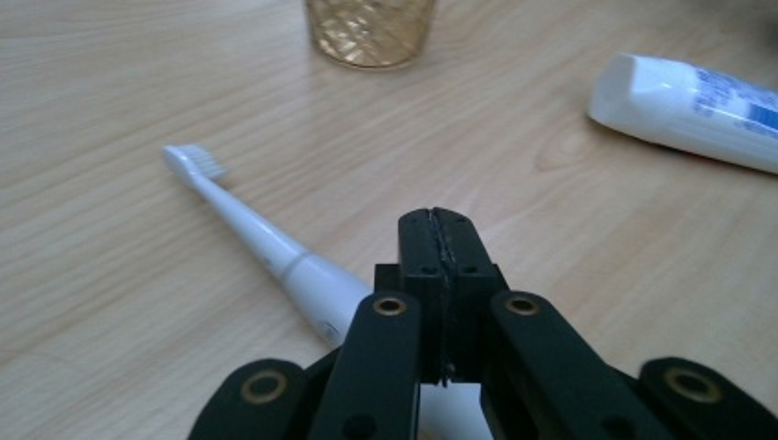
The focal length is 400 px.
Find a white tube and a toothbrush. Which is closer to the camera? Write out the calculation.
White tube: at (668, 101), depth ≈ 18.8 cm
Toothbrush: at (325, 288), depth ≈ 12.0 cm
Compare the depths: 12.0 < 18.8
Answer: toothbrush
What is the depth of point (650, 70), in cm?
18.6
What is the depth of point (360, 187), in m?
0.18
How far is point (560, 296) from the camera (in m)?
0.16
